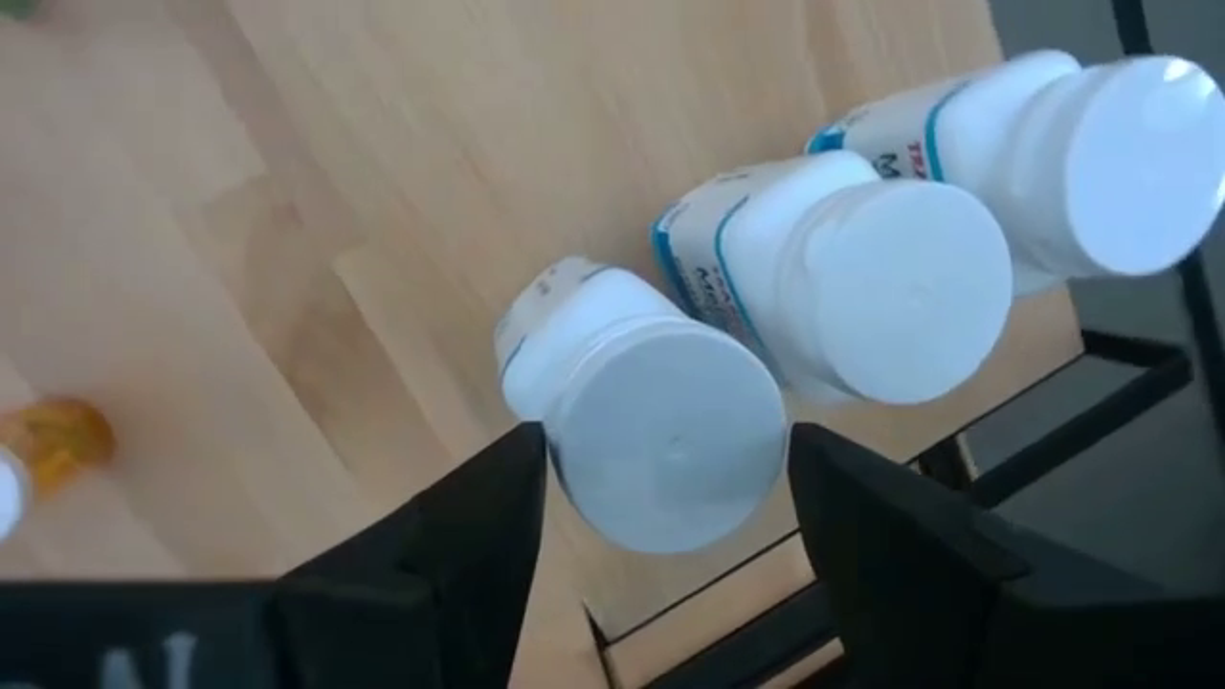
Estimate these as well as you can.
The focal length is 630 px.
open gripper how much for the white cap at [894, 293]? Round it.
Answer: 4 cm
